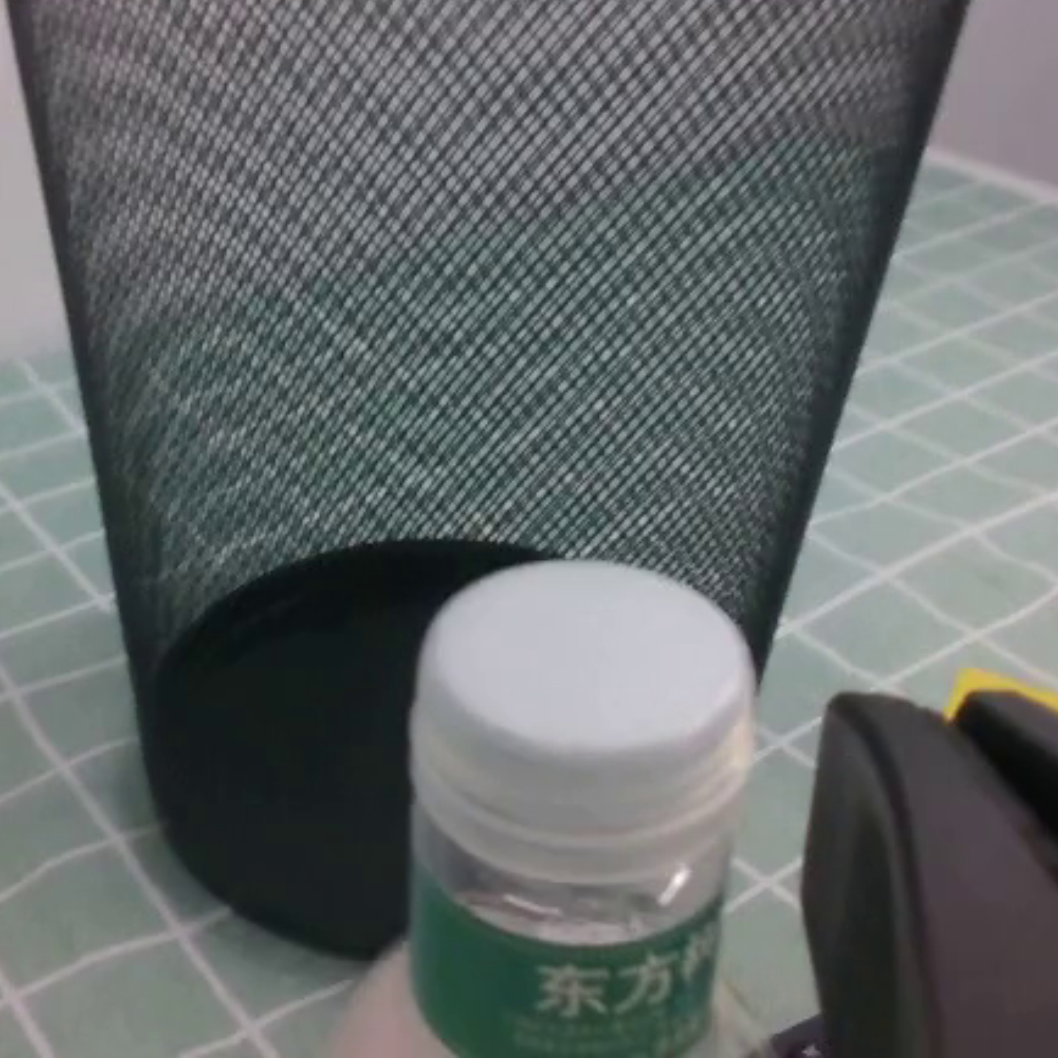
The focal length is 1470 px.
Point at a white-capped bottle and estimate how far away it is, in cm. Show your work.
Pixel: (581, 839)
Edge pixels: (413, 804), (737, 820)
Apparent span = √((737 - 413)² + (820 - 804)²) = 324 px
Real span ≈ 3.7 cm
Depth = focal length × real span / apparent span = 1470 × 3.7 / 324 = 16.8 cm
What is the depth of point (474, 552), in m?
0.32
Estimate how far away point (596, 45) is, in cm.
24.1
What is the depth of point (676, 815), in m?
0.16
